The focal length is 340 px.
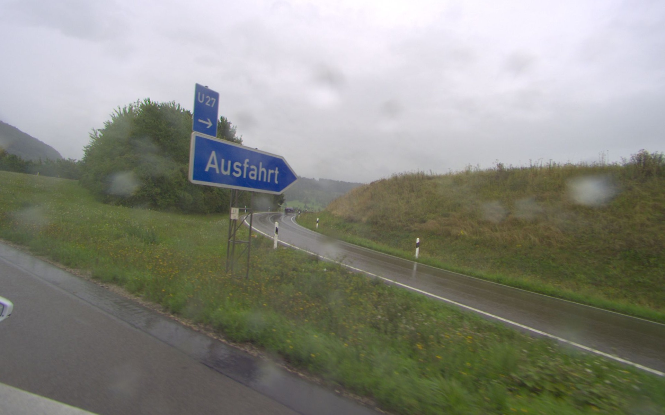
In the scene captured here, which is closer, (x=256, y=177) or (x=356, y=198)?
(x=256, y=177)

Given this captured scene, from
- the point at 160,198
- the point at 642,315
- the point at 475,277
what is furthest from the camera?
the point at 475,277

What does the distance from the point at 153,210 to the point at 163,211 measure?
18 centimetres

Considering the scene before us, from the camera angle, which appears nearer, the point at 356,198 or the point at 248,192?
the point at 248,192

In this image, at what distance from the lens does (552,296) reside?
36.0 ft

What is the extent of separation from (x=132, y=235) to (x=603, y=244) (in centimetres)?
1947

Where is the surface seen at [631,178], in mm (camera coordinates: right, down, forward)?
(15906, -1946, 18247)

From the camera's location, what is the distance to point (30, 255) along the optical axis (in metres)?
6.69

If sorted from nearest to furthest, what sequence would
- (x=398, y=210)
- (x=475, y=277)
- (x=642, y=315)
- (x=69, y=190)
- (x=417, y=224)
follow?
(x=642, y=315) < (x=475, y=277) < (x=417, y=224) < (x=398, y=210) < (x=69, y=190)

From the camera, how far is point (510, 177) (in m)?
24.0

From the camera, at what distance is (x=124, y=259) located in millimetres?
6444

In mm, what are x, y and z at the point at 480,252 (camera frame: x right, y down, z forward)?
(7713, 1844, 18040)

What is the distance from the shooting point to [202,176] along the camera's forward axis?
6720 mm

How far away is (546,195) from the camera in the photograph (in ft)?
65.8

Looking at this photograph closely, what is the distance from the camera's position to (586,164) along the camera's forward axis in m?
21.6

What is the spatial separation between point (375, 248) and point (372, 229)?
8697mm

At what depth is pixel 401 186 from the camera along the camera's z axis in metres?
36.1

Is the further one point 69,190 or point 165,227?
point 69,190

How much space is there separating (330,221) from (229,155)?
32781 mm

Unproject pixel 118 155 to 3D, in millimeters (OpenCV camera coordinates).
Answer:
(-23276, -6352, 36924)

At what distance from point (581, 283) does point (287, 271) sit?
12.2 meters

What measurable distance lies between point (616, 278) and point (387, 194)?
23759mm

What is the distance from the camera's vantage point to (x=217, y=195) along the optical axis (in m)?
7.18
